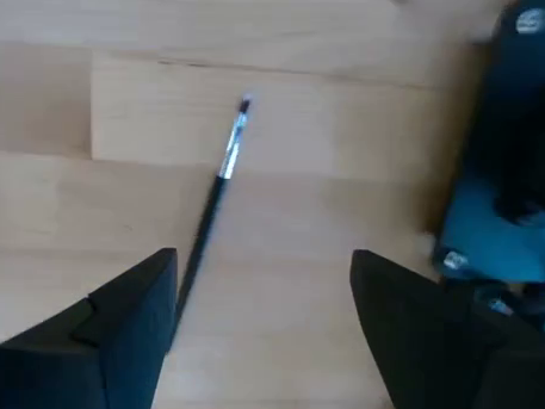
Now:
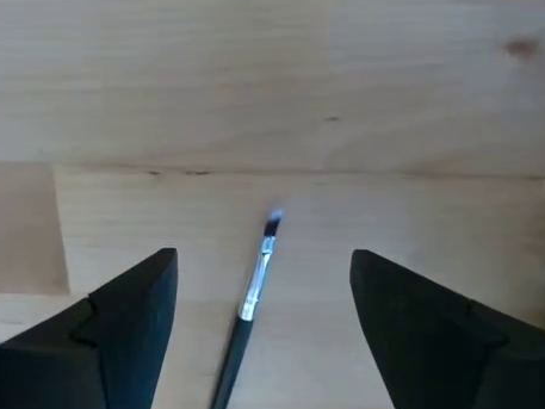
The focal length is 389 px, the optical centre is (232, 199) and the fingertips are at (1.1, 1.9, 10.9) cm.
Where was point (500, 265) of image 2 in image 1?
[387, 148]
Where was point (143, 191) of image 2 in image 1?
[155, 76]
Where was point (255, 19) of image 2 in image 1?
out of view
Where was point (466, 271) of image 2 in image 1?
[366, 152]
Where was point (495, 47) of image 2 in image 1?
out of view
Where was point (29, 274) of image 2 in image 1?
[59, 139]
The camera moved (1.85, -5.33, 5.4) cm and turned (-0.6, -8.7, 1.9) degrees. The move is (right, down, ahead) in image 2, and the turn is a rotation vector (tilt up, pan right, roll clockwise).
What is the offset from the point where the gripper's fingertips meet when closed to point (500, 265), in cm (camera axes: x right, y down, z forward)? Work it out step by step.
Match in image 1: (387, 148)
Lens distortion: small
With the camera's turn undone = (387, 148) rotated by (0.6, 8.7, -1.9) degrees = (459, 133)
Disparity in y = 133 − 265 = -132 px
Pixels from centre = 133 − 199 = -66 px
Depth = (focal length × move down − pixels from centre × move ahead) / disparity = (389 × (-5.33) − (-66) × 5.4) / (-132) = (-2073.37 − (-356.4)) / (-132) = -1716.97 / (-132) = 13.0 cm
Right of the camera = (x − centre x) × depth / focal length = (500 − 232) × 13.0 / 389 = 9.0 cm
Down from the camera = (y − centre y) × depth / focal length = (265 − 199) × 13.0 / 389 = 2.2 cm
From the fingertips = (right, down, depth) − fingertips = (9.0, 2.2, 13.0) − (1.1, 1.9, 10.9) = (7.9, 0.3, 2.1) cm
Between the fingers? no
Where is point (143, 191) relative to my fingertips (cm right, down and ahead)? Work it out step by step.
Match in image 1: (155, 76)
Lens distortion: small
With the camera's turn undone = (155, 76) rotated by (0.6, 8.7, -1.9) degrees = (211, 75)
Disparity in y = 75 − 191 = -116 px
Pixels from centre = 75 − 199 = -124 px
Depth = (focal length × move down − pixels from centre × move ahead) / disparity = (389 × (-5.33) − (-124) × 5.4) / (-116) = (-2073.37 − (-669.6)) / (-116) = -1403.77 / (-116) = 12.1 cm
Right of the camera = (x − centre x) × depth / focal length = (143 − 232) × 12.1 / 389 = -2.8 cm
Down from the camera = (y − centre y) × depth / focal length = (191 − 199) × 12.1 / 389 = -0.2 cm
From the fingertips = (right, down, depth) − fingertips = (-2.8, -0.2, 12.1) − (1.1, 1.9, 10.9) = (-3.9, -2.1, 1.2) cm
Between the fingers? no
